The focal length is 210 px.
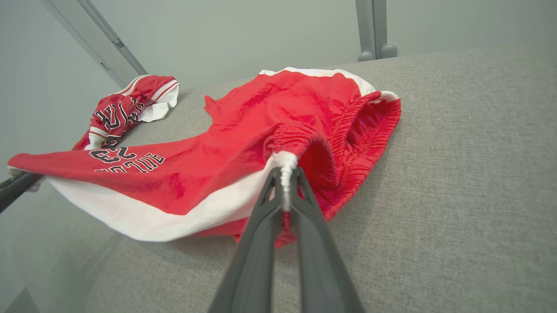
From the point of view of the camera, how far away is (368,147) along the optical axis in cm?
17.4

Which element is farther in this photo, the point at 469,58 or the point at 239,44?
the point at 239,44

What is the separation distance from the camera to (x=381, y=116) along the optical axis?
19.0 cm

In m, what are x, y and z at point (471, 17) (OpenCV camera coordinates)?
(0.423, -0.302, 0.439)

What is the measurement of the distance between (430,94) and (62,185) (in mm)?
346

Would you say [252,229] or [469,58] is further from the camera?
[469,58]

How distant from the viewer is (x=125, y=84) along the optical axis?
914mm

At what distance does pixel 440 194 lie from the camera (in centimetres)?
14.3

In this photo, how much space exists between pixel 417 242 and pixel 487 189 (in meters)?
0.060

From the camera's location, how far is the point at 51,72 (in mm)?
711

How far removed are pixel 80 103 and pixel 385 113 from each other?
1.054 metres

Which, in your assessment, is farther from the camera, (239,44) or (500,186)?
(239,44)

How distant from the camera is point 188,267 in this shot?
0.585ft

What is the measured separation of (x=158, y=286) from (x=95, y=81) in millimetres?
982

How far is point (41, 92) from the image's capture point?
27.37 inches

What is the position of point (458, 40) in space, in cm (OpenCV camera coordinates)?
(42.4, -27.1, 48.1)

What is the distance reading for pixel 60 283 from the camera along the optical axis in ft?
0.791

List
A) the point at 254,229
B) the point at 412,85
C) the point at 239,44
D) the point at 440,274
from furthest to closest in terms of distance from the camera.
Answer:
the point at 239,44
the point at 412,85
the point at 440,274
the point at 254,229

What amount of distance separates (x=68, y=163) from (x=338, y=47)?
2.019 feet

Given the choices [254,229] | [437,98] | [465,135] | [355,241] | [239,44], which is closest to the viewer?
[254,229]

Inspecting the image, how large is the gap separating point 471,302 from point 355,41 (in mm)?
597

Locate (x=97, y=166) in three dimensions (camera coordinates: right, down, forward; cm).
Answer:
(-15.9, 0.9, 18.5)

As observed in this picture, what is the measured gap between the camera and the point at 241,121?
0.287 metres
